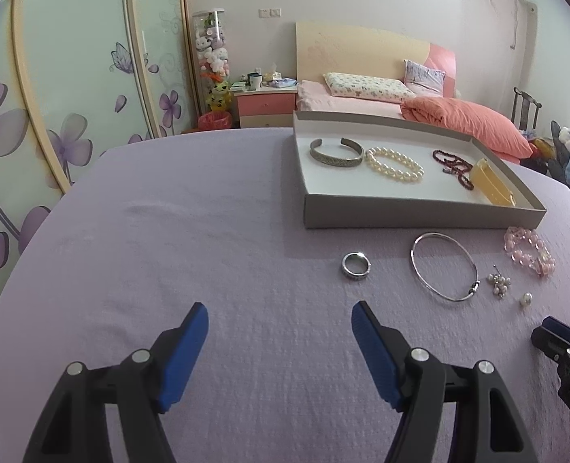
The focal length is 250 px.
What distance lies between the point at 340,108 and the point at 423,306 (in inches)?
56.31

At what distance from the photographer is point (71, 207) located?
9.73 inches

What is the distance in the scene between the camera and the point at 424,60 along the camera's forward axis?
153.7 cm

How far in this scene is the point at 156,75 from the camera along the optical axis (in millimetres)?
1189

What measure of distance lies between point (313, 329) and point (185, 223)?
14.6 cm

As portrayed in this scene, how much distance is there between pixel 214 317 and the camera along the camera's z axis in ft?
0.491

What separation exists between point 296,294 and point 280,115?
1.848 metres

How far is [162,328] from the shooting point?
14.2cm

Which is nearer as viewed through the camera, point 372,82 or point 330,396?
point 330,396

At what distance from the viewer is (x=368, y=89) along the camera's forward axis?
1.462 metres

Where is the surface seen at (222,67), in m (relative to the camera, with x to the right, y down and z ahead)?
(-0.484, -1.294, 1.602)

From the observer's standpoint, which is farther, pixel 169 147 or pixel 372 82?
pixel 372 82

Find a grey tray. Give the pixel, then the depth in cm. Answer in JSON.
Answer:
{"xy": [424, 213], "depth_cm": 19.0}

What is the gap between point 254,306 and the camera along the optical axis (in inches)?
6.15

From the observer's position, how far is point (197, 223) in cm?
21.3

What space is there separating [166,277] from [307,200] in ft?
0.398

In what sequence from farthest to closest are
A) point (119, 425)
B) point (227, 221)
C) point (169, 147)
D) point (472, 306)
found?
point (169, 147) > point (227, 221) > point (472, 306) > point (119, 425)

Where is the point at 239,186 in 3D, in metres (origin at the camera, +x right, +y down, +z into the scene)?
(-0.047, -0.046, 0.250)

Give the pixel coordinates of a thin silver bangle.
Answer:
(444,272)

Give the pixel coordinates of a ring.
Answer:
(356, 266)
